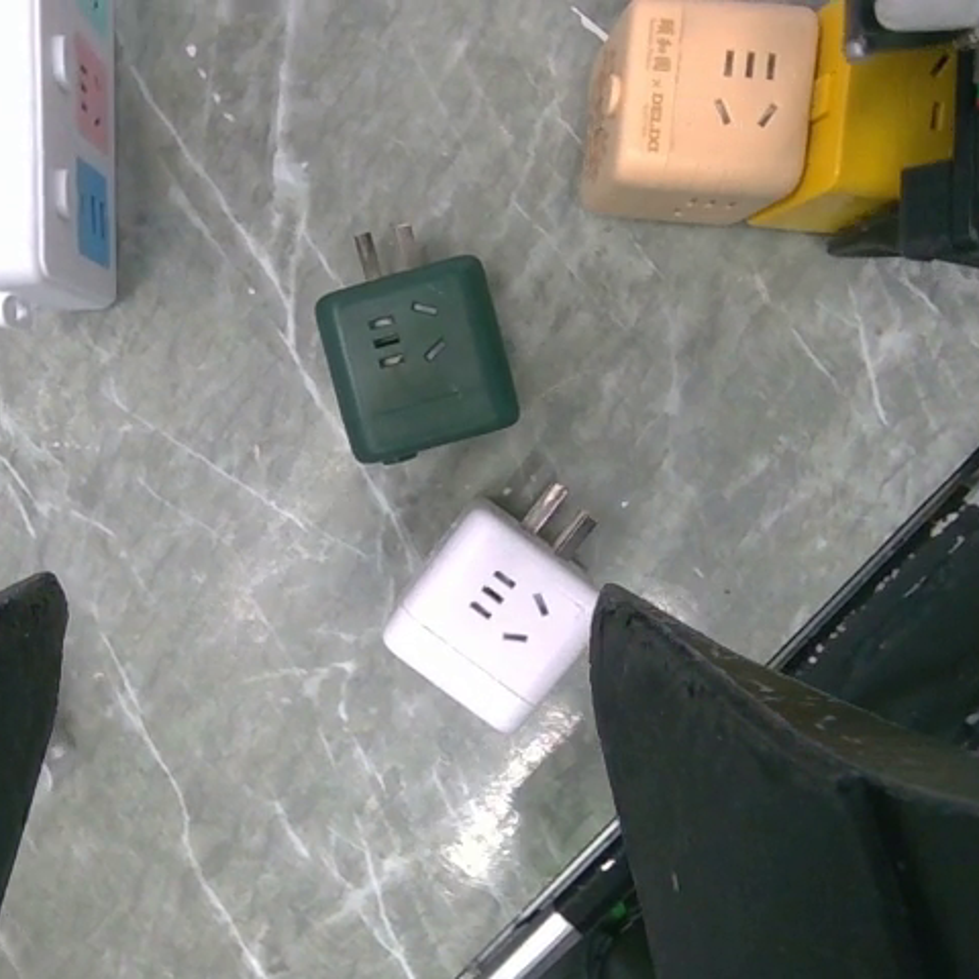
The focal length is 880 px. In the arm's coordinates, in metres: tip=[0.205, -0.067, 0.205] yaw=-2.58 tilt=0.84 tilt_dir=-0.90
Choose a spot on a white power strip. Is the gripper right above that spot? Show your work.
White power strip: pixel (31, 45)
Spot straight below the gripper: (411, 515)
Gap right in the picture ≈ -0.113 m
Gap up in the picture ≈ 0.149 m
Picture right, in the arm's axes = (cos(yaw), sin(yaw)) = (cos(-2.58), sin(-2.58)) = (-0.846, -0.533)
Picture up, in the arm's axes = (-sin(yaw), cos(yaw)) = (0.533, -0.846)
Move = gap right · picture right + gap up · picture up = -0.113 · (-0.846, -0.533) + 0.149 · (0.533, -0.846) = (0.175, -0.066) m
New position = tip + move = (0.205, -0.067) + (0.175, -0.066) = (0.380, -0.133) m
Length of the move = √(0.175² + (-0.066)²) = 0.187 m
Lined up (within 0.02 m)? 0.187 ≥ 0.02, so no
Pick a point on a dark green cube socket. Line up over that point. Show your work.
Dark green cube socket: pixel (410, 331)
Spot straight below the gripper: (411, 515)
Gap right in the picture ≈ 0.003 m
Gap up in the picture ≈ 0.063 m
Picture right, in the arm's axes = (cos(yaw), sin(yaw)) = (cos(-2.58), sin(-2.58)) = (-0.846, -0.533)
Picture up, in the arm's axes = (-sin(yaw), cos(yaw)) = (0.533, -0.846)
Move = gap right · picture right + gap up · picture up = 0.003 · (-0.846, -0.533) + 0.063 · (0.533, -0.846) = (0.031, -0.055) m
New position = tip + move = (0.205, -0.067) + (0.031, -0.055) = (0.236, -0.122) m
Length of the move = √(0.031² + (-0.055)²) = 0.063 m
Lined up before moving (within 0.02 m)? 0.063 ≥ 0.02, so no
